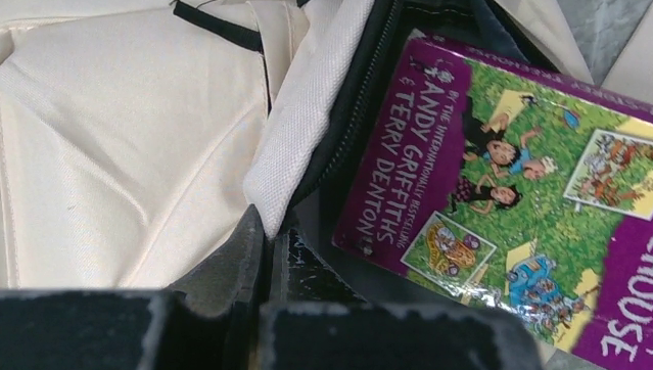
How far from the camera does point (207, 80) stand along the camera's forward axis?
0.869ft

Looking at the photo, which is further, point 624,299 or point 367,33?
point 624,299

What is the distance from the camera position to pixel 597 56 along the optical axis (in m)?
0.289

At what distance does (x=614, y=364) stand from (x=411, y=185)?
142mm

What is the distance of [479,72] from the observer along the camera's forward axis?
227 millimetres

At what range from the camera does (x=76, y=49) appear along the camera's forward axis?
0.878 feet

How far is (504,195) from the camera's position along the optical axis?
23.8cm

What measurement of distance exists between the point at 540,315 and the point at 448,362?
9.88 inches

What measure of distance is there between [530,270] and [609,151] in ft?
0.236

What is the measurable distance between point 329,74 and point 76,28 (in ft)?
0.710

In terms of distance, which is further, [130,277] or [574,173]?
[130,277]

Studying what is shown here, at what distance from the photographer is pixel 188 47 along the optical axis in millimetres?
266

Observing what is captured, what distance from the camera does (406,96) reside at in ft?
0.789

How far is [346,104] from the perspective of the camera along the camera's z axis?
0.148 meters

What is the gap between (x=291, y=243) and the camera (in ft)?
0.350

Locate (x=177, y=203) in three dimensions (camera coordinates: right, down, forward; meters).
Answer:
(-0.093, 0.012, 0.271)

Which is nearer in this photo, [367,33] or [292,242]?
[292,242]

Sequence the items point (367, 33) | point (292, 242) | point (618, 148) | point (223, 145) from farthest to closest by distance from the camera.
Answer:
1. point (223, 145)
2. point (618, 148)
3. point (367, 33)
4. point (292, 242)

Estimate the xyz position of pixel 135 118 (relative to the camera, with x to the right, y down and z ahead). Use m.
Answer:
(-0.120, -0.042, 0.267)

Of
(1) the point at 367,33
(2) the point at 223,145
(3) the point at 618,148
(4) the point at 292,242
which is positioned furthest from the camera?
(2) the point at 223,145

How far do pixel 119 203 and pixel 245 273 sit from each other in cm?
21.5

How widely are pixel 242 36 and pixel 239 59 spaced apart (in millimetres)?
14

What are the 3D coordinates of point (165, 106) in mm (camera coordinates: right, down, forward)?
(-100, -49, 266)
